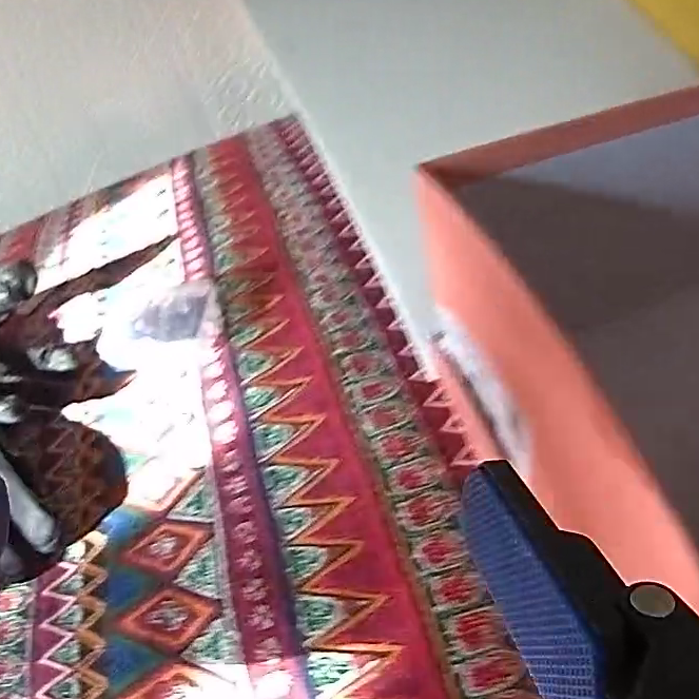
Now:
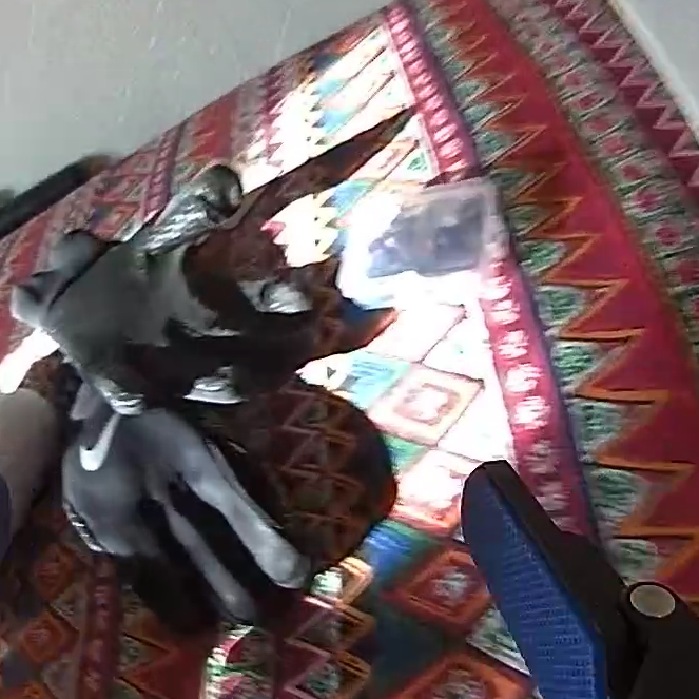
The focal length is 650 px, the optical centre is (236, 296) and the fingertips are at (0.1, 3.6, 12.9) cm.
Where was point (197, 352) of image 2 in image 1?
out of view
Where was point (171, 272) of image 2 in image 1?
out of view
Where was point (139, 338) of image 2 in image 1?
out of view
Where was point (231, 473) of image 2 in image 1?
[10, 469]
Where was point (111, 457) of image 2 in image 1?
out of view
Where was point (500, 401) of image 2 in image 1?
[204, 426]
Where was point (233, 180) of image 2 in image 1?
[32, 274]
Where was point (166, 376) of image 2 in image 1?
out of view
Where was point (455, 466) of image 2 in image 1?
[171, 470]
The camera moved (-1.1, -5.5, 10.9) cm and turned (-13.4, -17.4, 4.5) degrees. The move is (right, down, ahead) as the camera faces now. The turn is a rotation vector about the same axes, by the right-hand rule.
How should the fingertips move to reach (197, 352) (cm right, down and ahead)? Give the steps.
Match in image 1: out of view, so can't triangulate
Estimated depth ≈ 32.2 cm
Right of the camera = (x - centre x) * depth / focal length = (197 - 236) * 32.2 / 650 = -1.9 cm
Down from the camera = (y - centre y) * depth / focal length = (352 - 296) * 32.2 / 650 = 2.8 cm
Offset = (right, down, depth) - fingertips = (-1.9, 2.8, 32.2) - (0.1, 3.6, 12.9) = (-2.0, -0.8, 19.3) cm
Between the fingers? no
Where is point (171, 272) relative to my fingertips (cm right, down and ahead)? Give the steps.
Match in image 1: out of view, so can't triangulate
Estimated depth ≈ 37.4 cm
Right of the camera = (x - centre x) * depth / focal length = (171 - 236) * 37.4 / 650 = -3.7 cm
Down from the camera = (y - centre y) * depth / focal length = (272 - 296) * 37.4 / 650 = -1.4 cm
Offset = (right, down, depth) - fingertips = (-3.7, -1.4, 37.4) - (0.1, 3.6, 12.9) = (-3.8, -5.0, 24.5) cm
Between the fingers? no
